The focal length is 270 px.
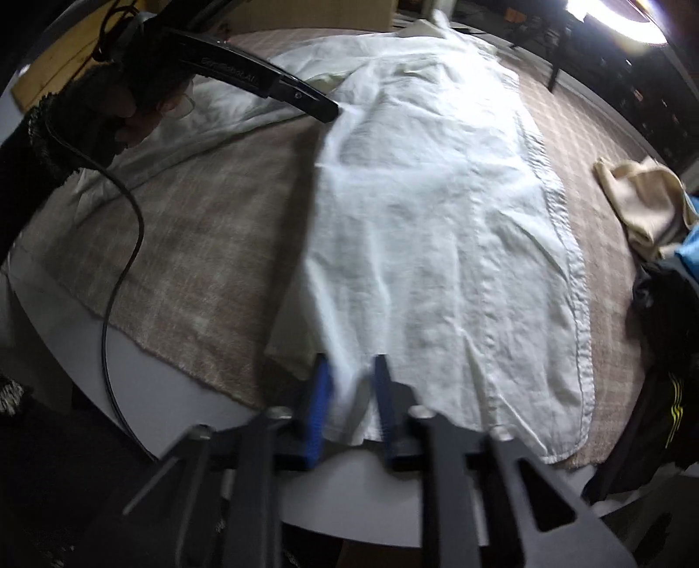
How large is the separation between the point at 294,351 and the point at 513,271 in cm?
15.1

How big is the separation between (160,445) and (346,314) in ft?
0.535

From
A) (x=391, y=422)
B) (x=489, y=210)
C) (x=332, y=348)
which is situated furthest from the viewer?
(x=489, y=210)

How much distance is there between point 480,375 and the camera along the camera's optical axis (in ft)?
0.469

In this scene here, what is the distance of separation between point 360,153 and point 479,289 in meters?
0.122

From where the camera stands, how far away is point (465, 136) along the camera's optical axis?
0.186 metres

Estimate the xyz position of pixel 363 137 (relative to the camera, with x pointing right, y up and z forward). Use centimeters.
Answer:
(1.1, 11.4, 17.4)

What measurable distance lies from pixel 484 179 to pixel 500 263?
2.81 inches

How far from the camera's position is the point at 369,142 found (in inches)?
6.80

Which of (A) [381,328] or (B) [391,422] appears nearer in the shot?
(B) [391,422]

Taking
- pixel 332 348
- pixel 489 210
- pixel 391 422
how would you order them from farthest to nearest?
pixel 489 210 → pixel 332 348 → pixel 391 422

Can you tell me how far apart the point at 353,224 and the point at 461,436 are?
12.5 cm

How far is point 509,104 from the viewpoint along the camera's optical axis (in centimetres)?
21.9

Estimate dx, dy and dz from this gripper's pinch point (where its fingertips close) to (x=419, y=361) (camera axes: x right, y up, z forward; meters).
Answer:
(0.039, -0.003, 0.016)

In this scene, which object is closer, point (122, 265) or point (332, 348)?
point (332, 348)

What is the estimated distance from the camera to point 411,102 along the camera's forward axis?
18.5cm

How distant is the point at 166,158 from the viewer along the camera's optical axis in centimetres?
18.9

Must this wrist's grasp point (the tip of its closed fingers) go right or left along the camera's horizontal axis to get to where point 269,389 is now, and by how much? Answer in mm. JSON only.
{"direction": "left", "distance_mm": 48}

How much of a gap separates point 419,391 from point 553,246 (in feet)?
0.506

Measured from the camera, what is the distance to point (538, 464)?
0.163ft

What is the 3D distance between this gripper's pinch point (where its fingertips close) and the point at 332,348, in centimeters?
1.4

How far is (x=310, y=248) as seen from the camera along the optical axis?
0.147 meters

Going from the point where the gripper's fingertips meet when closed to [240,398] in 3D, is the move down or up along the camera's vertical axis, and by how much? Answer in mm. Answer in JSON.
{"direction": "down", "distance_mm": 27}

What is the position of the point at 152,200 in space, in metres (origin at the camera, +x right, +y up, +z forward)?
(-0.183, 0.086, 0.191)

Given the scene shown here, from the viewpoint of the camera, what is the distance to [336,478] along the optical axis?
127 mm

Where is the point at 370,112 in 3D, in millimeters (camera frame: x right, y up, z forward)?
(18, 146, 182)

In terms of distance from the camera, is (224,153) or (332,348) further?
(224,153)
